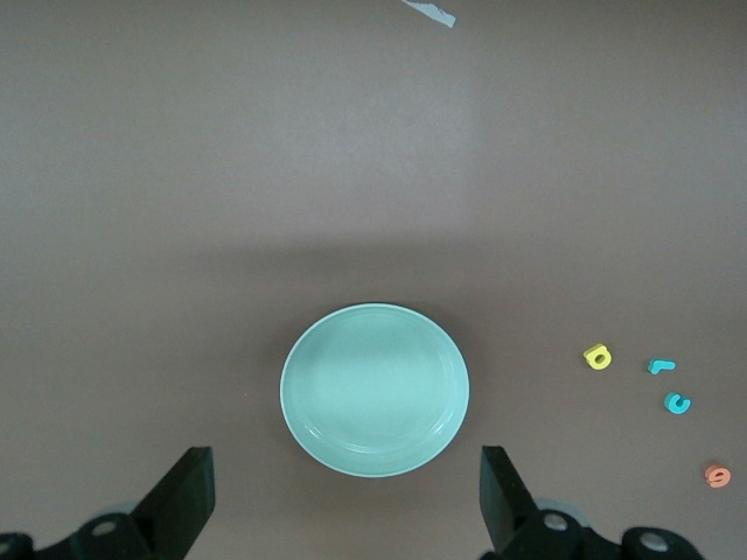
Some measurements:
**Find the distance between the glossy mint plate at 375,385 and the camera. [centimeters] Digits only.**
49.4

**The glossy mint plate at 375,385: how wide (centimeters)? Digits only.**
19.7

